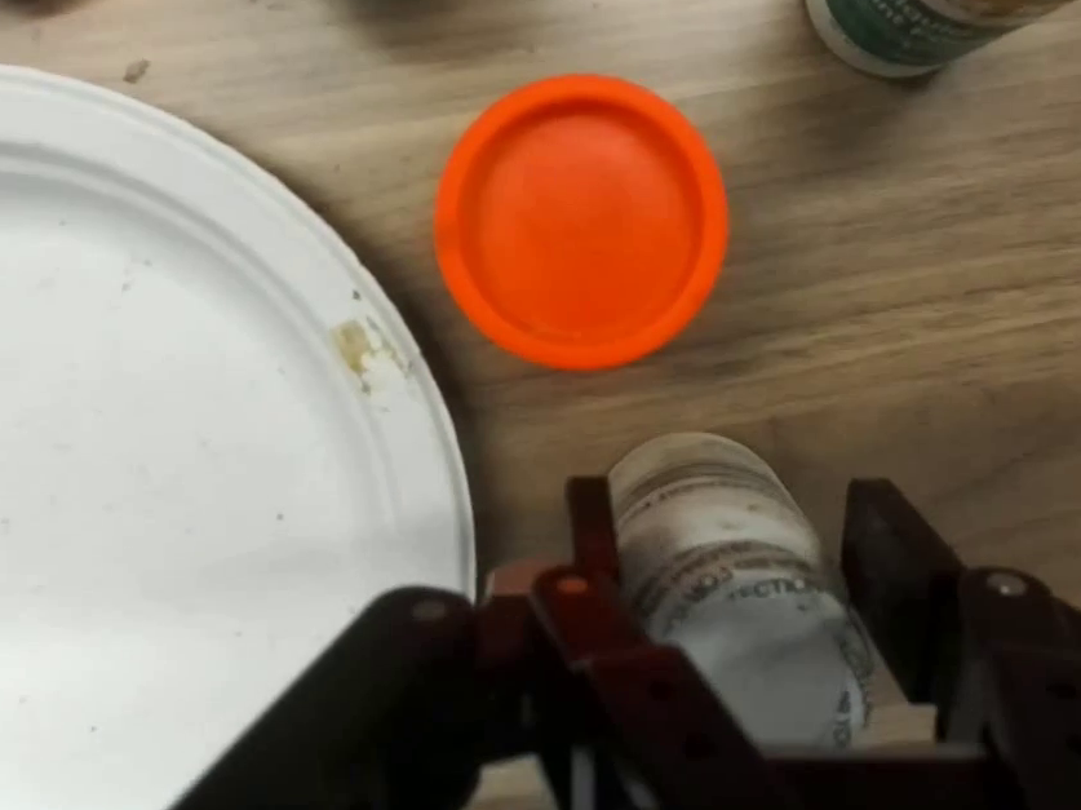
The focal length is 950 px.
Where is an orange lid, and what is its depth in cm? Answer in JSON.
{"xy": [583, 209], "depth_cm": 16.6}
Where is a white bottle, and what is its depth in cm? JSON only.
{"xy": [726, 597], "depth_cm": 15.1}
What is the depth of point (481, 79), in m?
0.214
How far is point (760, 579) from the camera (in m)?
0.152
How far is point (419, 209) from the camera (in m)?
0.219
